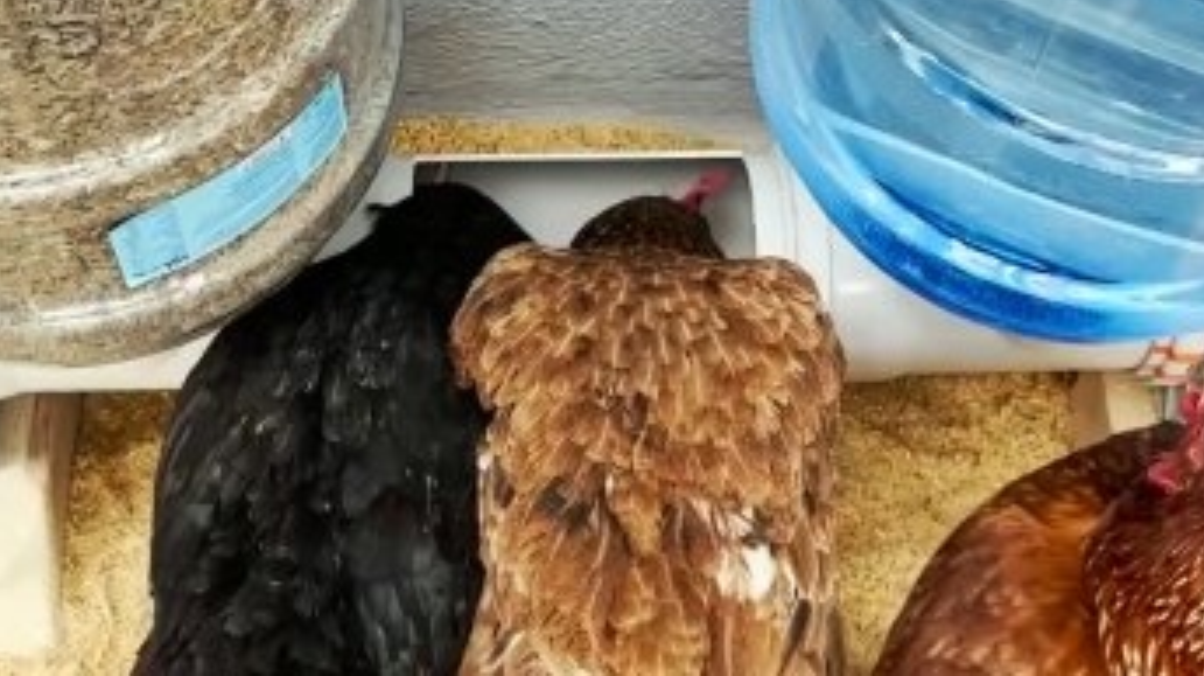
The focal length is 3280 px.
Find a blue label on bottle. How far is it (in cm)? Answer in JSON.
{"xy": [232, 194], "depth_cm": 126.6}
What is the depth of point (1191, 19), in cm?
131.5
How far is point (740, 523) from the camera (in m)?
1.265
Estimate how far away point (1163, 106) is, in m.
1.335
